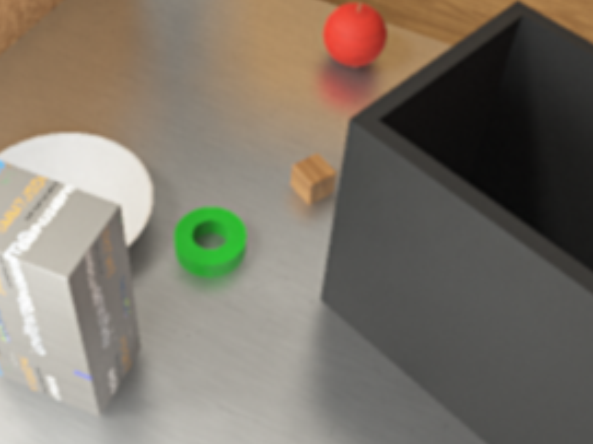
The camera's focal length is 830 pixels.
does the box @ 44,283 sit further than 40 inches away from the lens Nope
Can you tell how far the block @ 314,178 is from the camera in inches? 30.1 inches
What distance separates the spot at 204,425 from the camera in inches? 25.4 inches
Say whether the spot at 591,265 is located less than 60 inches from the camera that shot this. Yep
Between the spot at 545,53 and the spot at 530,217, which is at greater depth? The spot at 530,217
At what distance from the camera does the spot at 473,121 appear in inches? 27.4 inches
